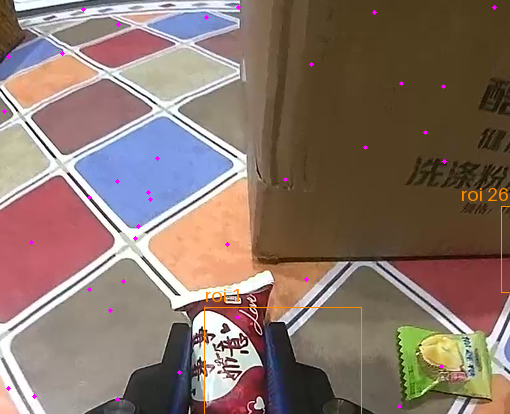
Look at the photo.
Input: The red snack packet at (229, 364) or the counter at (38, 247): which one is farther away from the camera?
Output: counter
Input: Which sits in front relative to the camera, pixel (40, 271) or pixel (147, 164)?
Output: pixel (40, 271)
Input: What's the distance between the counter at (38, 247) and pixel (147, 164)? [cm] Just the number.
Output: 7.4
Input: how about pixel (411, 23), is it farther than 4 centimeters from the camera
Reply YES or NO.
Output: YES
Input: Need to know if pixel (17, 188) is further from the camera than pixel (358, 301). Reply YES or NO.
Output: YES
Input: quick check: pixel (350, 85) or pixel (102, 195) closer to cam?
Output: pixel (350, 85)
